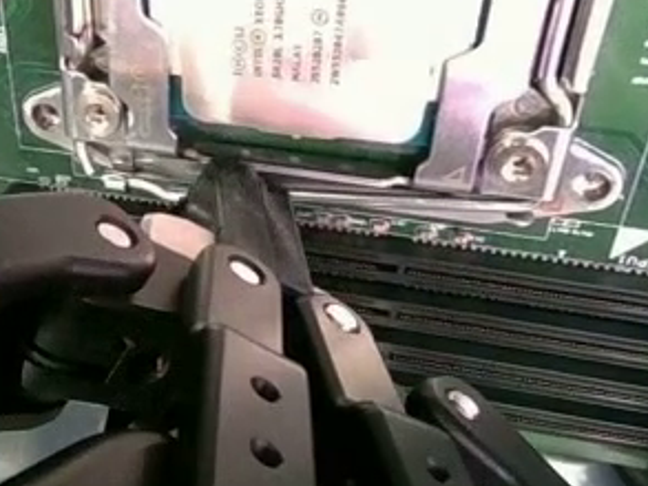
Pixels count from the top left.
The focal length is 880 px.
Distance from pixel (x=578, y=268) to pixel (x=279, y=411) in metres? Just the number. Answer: 0.083
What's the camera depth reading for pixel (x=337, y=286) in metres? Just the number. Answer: 0.166
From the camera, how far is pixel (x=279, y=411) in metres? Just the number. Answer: 0.092
